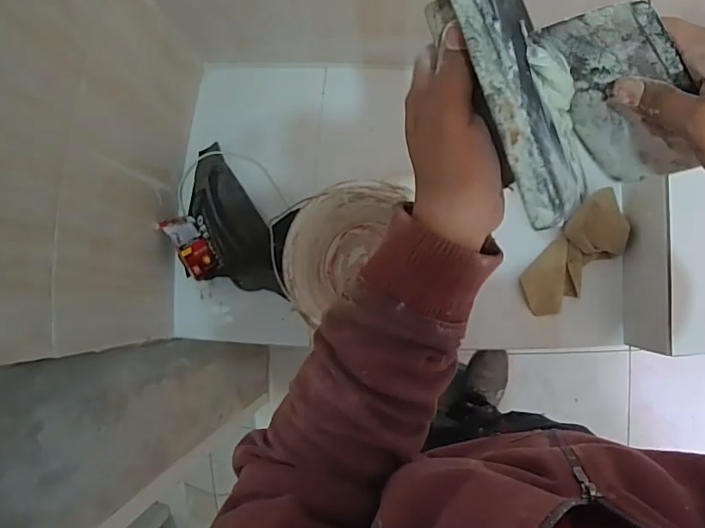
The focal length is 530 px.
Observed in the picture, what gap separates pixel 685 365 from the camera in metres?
1.500

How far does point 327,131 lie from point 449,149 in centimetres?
73.4

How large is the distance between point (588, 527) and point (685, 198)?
2.022ft

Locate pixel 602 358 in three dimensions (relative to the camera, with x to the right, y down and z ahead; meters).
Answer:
(0.767, 0.313, 1.513)

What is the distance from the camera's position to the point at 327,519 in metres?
0.252

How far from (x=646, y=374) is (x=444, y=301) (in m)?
1.580

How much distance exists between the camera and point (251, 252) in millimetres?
872

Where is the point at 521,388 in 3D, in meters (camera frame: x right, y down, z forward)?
(0.515, 0.400, 1.583)

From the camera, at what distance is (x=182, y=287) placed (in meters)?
0.962

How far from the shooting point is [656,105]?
21.7cm

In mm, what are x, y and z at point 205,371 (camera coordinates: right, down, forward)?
(-338, 232, 1130)

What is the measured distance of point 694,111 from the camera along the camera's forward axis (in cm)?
19.3

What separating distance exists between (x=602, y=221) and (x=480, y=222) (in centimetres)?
64.2

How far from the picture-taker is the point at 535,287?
0.874 metres

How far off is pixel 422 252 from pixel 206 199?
0.701 meters

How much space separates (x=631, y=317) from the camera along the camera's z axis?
827mm

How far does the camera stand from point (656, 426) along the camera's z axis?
60.41 inches

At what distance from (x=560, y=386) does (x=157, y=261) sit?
125.6cm
